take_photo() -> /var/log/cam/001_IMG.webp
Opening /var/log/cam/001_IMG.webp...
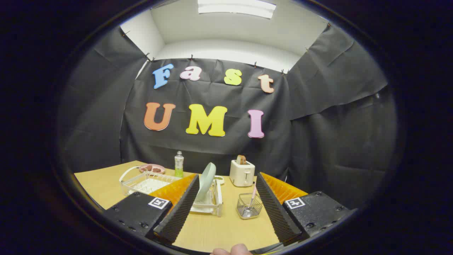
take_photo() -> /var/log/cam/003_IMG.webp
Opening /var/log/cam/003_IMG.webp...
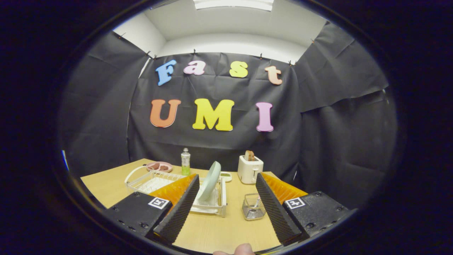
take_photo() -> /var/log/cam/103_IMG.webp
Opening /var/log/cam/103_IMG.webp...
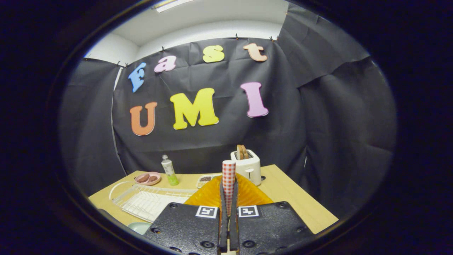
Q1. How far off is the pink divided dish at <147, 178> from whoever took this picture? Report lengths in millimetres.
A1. 594

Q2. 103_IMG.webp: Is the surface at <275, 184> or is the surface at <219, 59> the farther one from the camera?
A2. surface at <219, 59>

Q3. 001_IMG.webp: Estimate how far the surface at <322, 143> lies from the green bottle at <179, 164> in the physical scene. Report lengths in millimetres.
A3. 1023

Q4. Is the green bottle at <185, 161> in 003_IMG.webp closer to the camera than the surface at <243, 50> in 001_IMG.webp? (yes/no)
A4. Yes

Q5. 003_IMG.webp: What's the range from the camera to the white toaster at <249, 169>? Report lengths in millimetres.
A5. 614

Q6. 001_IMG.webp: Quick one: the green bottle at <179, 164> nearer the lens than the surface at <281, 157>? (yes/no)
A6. Yes

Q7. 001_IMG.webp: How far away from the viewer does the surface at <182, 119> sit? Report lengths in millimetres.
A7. 1004

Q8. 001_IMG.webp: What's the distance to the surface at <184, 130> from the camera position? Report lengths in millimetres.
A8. 995

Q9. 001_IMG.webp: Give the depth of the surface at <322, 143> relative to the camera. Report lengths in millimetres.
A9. 617

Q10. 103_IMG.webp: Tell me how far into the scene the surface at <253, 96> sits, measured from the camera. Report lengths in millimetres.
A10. 811

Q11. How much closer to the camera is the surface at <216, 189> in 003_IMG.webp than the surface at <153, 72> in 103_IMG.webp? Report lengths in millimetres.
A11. 243

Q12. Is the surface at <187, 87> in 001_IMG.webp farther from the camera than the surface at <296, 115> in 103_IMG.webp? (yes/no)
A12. Yes

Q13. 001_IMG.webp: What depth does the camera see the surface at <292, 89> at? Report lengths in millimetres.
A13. 1071

